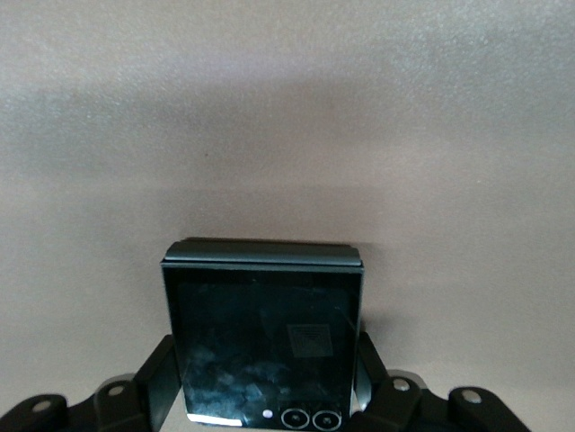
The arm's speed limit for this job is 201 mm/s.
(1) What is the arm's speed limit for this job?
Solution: The arm's speed limit is 201 mm/s.
(2) How far does the phone seen at <262, 341> sit from point <375, 87>, in metres?
Solution: 0.095 m.
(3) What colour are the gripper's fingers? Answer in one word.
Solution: Black
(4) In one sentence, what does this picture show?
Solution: A folded black flip phone sits between the two dark fingers of a gripper, against a plain pale surface.
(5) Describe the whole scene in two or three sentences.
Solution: A glossy, dark folding phone is closed, with two round camera lenses along its lower edge. Black gripper fingers with visible screws reach in from both sides at the bottom of the view. The rest of the scene is a plain, greyish-beige surface with soft shadows.
